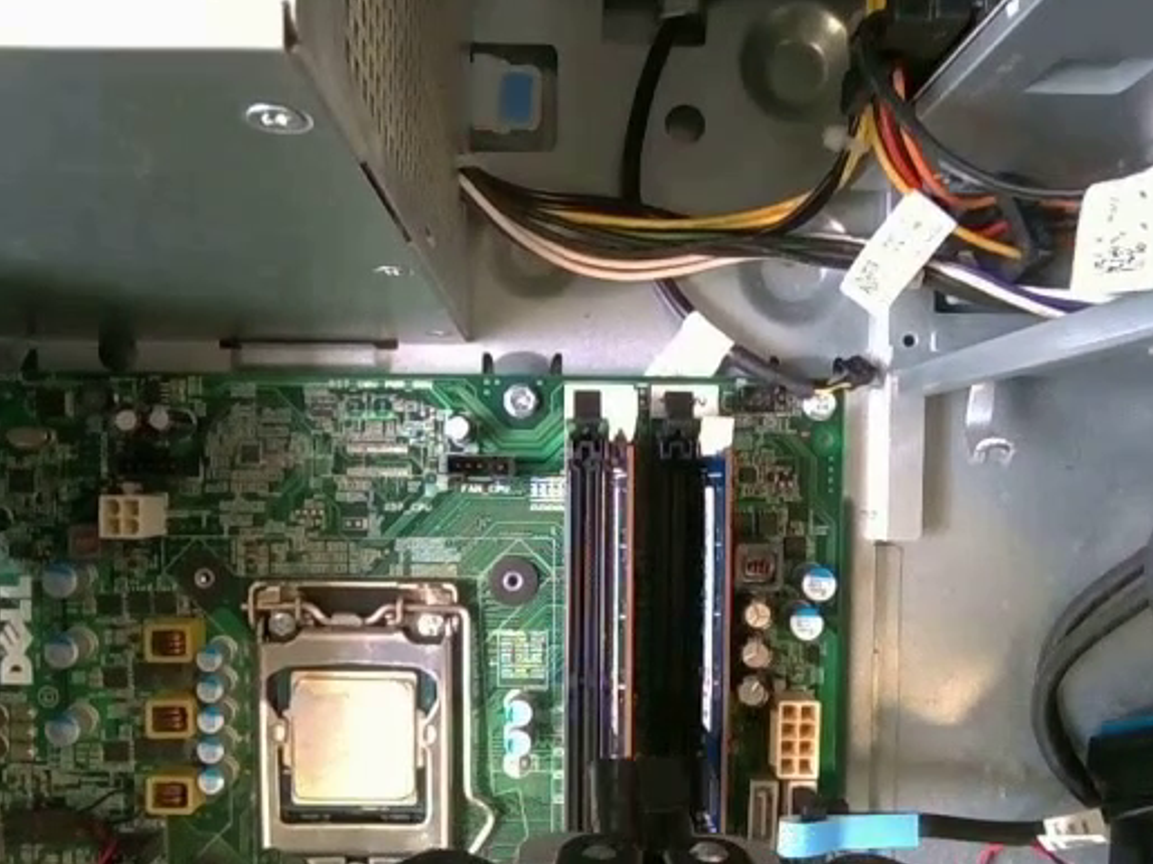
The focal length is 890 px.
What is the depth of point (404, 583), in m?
0.211
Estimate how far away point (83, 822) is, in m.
0.214
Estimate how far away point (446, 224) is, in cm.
17.1
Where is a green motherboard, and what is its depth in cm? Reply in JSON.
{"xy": [108, 565], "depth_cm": 21.3}
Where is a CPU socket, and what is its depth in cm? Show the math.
Position in the image: (363, 656)
Edge pixels: (359, 583), (359, 856)
Span in the image = 856 - 583 = 273 px
Real span ≈ 6.6 cm
Distance = focal length · real span / span in the image = 890 · 6.6 / 273 = 21.5 cm
